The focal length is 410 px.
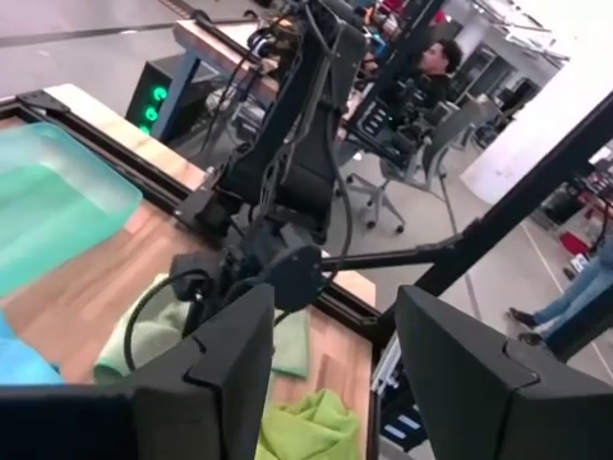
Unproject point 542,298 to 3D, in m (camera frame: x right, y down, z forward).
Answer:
(2.439, 0.709, 4.261)

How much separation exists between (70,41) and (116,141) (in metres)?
2.743

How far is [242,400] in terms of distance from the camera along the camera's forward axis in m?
0.069

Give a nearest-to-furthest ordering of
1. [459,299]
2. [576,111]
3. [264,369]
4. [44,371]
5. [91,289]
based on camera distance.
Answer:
1. [264,369]
2. [44,371]
3. [91,289]
4. [459,299]
5. [576,111]

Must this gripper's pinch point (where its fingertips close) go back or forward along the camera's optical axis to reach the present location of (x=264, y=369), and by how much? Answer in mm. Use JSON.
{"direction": "back", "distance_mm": 20}

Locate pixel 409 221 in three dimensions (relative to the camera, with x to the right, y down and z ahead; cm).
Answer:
(89.6, -7.1, 361.7)

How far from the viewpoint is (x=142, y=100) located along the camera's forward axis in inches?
83.81

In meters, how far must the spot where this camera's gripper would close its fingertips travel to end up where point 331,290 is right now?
0.688

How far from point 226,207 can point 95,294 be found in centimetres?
25.5

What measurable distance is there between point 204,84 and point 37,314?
71.13 inches

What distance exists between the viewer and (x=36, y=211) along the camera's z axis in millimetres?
565

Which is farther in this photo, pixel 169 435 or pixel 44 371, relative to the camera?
pixel 44 371

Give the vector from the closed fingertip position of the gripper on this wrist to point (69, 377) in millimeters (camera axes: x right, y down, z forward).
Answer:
(-261, 136, 323)

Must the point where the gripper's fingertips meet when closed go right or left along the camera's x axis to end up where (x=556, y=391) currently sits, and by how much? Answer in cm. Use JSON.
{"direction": "right", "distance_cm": 2.5}

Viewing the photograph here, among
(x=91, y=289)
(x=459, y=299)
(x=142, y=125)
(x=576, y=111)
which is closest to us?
(x=91, y=289)

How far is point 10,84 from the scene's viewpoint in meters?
2.181

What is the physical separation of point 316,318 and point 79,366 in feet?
1.259

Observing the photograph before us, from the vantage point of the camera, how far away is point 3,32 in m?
2.498

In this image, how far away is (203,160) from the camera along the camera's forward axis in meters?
2.420

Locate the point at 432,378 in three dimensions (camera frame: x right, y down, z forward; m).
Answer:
(0.026, 0.030, 0.084)

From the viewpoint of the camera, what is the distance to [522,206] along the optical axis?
598 millimetres

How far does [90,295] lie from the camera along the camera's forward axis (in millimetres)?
516

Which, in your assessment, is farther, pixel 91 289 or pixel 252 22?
pixel 252 22

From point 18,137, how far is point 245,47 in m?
1.358

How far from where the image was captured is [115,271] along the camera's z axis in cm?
56.4

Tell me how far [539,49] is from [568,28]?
10.92 inches

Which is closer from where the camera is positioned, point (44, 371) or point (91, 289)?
point (44, 371)
